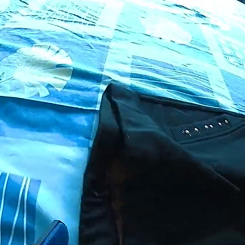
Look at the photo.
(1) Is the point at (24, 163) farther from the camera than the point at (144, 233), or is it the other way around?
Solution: The point at (24, 163).
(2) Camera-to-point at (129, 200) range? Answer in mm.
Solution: 179 mm.
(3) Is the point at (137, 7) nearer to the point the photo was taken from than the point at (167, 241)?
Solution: No.
